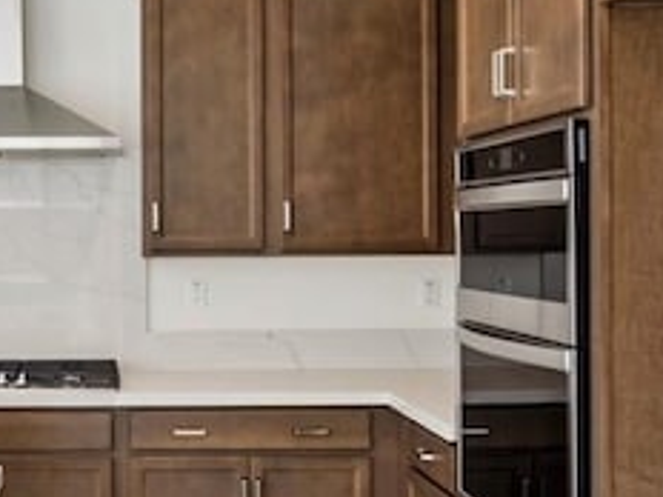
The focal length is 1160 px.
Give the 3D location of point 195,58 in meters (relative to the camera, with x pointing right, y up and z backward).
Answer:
(-0.47, 0.65, -3.98)

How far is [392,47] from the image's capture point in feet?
13.4

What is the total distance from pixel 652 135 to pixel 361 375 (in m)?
2.14

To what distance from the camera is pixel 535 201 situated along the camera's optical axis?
2.39 m

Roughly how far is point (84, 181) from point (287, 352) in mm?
992

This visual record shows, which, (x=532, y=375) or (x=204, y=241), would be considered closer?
(x=532, y=375)

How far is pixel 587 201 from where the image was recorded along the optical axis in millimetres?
2225

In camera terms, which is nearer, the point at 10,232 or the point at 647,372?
the point at 647,372

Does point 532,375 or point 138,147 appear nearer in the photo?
point 532,375

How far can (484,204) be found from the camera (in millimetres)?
2709

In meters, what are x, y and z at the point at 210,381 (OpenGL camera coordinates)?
(-0.42, -0.46, -3.99)

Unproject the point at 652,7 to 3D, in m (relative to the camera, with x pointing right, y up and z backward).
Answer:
(0.56, 0.43, -2.22)

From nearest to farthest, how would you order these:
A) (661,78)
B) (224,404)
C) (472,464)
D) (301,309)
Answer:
(661,78), (472,464), (224,404), (301,309)

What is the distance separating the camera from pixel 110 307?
428cm

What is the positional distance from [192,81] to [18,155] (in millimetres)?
732

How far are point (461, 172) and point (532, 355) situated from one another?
2.14 feet

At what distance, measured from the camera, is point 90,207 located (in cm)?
427

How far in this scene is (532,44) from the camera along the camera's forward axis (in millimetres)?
2485

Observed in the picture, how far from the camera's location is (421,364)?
447 centimetres

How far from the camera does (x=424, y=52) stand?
4.09 metres

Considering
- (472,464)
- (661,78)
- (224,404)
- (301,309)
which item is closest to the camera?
(661,78)

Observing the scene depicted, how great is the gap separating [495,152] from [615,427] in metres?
0.71

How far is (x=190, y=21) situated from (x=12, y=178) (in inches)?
35.4
